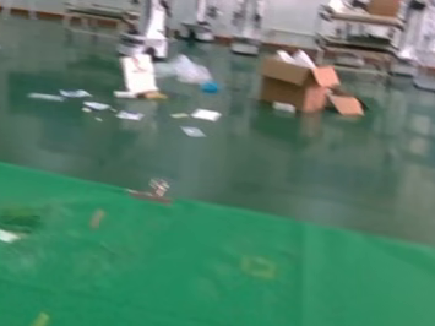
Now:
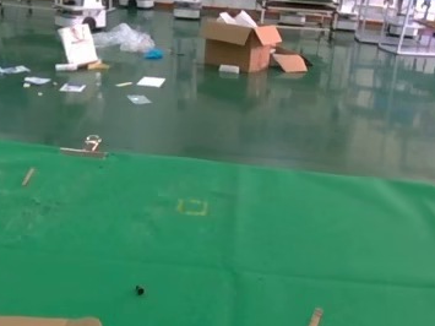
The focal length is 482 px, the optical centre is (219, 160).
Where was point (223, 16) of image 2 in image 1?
[281, 54]
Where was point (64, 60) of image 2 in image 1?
[123, 87]
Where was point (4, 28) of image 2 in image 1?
[69, 53]
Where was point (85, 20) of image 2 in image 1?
[146, 50]
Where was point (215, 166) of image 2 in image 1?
[280, 222]
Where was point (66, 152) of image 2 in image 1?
[134, 195]
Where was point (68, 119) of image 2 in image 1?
[121, 146]
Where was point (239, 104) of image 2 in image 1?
[291, 143]
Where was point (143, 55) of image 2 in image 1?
[200, 87]
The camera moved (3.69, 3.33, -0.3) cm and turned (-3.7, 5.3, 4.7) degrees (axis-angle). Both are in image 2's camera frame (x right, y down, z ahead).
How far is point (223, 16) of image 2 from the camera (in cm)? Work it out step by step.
Match in image 1: (281, 54)
Lens distortion: small
With the camera's turn undone = (281, 54) rotated by (3.7, -5.3, -4.7) degrees = (227, 19)
Parallax in x = 227 - 223 = 4 px, too small to triangulate
Depth by eye: about 407.2 cm
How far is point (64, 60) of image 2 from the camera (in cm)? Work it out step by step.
Match in image 1: (123, 87)
Lens distortion: small
With the camera's turn undone = (123, 87) rotated by (3.7, -5.3, -4.7) degrees = (67, 63)
Parallax in x = 67 - 64 = 3 px, too small to triangulate
Depth by eye: about 410.5 cm
